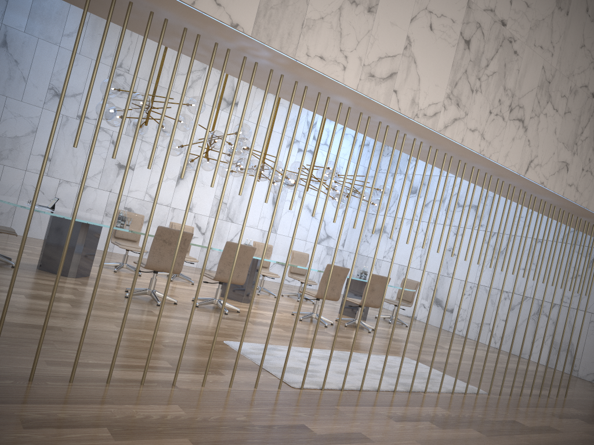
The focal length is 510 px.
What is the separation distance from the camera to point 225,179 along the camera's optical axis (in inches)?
149

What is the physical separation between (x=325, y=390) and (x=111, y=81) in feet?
10.2

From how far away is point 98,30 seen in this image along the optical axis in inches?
407

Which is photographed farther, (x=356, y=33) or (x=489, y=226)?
(x=489, y=226)

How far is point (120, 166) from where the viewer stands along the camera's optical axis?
35.8 feet

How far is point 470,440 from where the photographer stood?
13.8ft

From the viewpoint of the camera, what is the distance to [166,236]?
21.4 ft

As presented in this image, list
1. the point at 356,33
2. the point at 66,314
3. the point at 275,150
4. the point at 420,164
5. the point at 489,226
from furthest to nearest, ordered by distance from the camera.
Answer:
the point at 420,164, the point at 275,150, the point at 489,226, the point at 66,314, the point at 356,33

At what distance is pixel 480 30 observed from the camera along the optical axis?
15.8 feet

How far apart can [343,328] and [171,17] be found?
6170 mm

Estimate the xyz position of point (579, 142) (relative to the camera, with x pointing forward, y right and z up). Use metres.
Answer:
(6.10, 3.35, 0.95)

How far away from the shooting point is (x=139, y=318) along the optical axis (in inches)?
218

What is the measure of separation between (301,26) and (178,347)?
3.03 meters

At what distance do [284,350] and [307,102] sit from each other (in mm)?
2681

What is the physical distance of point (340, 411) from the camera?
4120 millimetres

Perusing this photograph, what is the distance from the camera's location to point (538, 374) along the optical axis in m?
8.90

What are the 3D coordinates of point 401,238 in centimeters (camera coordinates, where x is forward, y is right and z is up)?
(1399, 285, -43)

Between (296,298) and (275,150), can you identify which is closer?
(296,298)

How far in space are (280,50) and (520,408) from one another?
482 cm

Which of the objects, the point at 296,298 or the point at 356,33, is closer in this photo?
the point at 356,33

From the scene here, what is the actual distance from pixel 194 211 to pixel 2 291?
6.85 metres

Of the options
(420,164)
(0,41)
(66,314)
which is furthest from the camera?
(420,164)

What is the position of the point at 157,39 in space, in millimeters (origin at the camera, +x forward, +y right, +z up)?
(4026, -1092, 1432)
